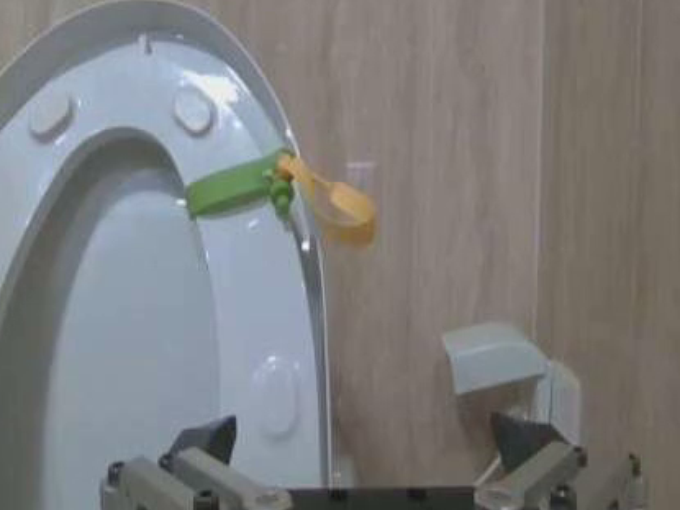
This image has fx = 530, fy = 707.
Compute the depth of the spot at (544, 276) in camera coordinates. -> Roughly 68.0cm.
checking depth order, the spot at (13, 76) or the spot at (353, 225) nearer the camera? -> The spot at (353, 225).
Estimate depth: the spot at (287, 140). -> Roughly 45.8cm.
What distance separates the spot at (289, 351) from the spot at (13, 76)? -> Roughly 34.1cm.
